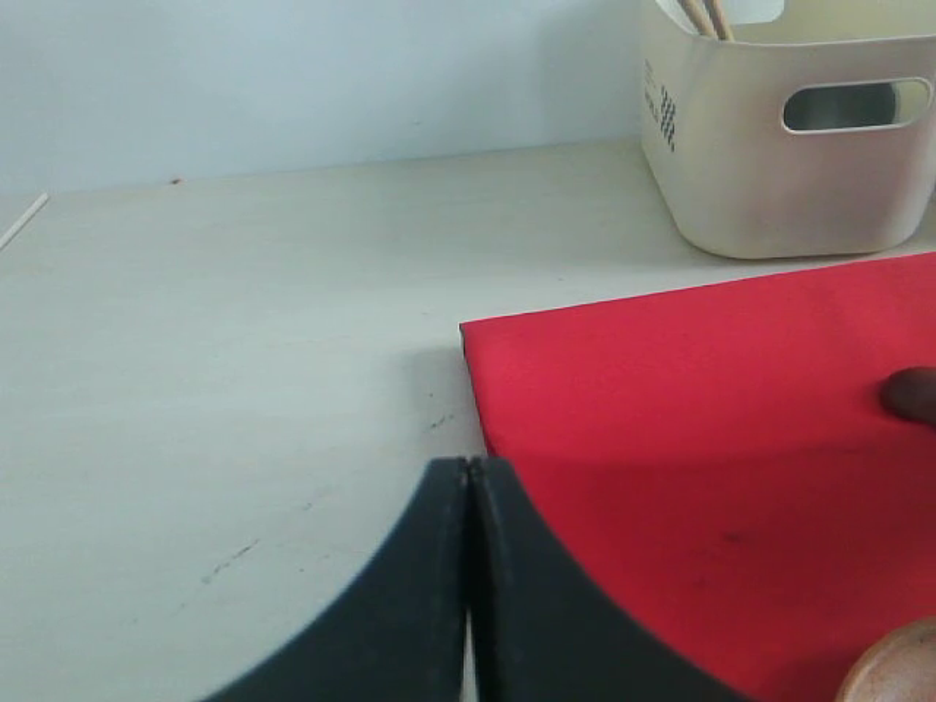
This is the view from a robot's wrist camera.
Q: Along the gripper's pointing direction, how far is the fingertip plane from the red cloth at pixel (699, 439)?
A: Roughly 19.6cm ahead of the tips.
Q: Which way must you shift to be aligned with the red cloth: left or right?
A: Pretty sure it's right.
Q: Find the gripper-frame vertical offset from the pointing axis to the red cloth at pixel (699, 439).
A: The gripper should go 10.0cm down.
